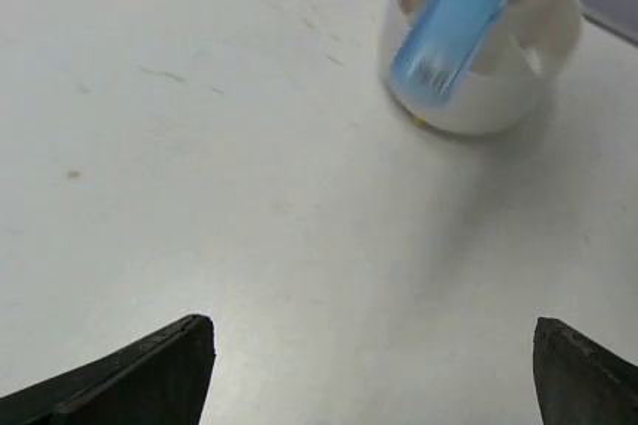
The distance from the gripper fingertips to the white divided bowl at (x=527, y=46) is what? (Unit: mm)
=> About 364 mm.
